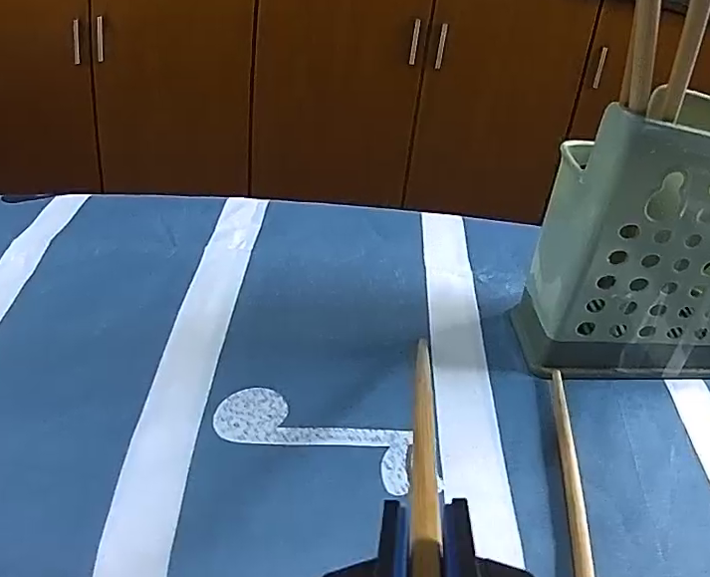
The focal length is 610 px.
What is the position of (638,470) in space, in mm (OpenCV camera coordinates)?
(130, 82, 250)

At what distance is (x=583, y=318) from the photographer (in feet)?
0.915

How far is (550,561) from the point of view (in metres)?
0.211

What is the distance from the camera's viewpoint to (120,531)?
0.208m

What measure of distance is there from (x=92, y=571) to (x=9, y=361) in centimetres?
13.2

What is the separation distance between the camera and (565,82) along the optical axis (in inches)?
52.67

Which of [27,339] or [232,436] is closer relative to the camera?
[232,436]

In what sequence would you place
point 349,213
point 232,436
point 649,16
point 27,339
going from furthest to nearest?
point 349,213 → point 27,339 → point 232,436 → point 649,16

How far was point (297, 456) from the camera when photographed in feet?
0.807

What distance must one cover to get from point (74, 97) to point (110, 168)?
0.684ft

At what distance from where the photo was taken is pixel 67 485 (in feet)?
0.729

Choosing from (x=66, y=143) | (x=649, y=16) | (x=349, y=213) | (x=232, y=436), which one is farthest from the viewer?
(x=66, y=143)

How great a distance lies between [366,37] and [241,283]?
1.093 metres

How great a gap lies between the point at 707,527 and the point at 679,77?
0.191 metres

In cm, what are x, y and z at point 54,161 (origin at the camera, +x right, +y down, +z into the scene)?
(-76.2, -33.6, 139.9)

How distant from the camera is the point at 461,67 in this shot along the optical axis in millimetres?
1320

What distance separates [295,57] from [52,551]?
125.8 cm

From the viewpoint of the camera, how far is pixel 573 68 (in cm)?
131.8

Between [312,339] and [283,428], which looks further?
[312,339]

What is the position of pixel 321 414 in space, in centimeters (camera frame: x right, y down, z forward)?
(-1.5, 5.5, 26.7)

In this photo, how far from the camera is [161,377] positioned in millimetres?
277

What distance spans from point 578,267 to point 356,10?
1148 mm

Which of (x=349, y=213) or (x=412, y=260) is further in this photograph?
(x=349, y=213)
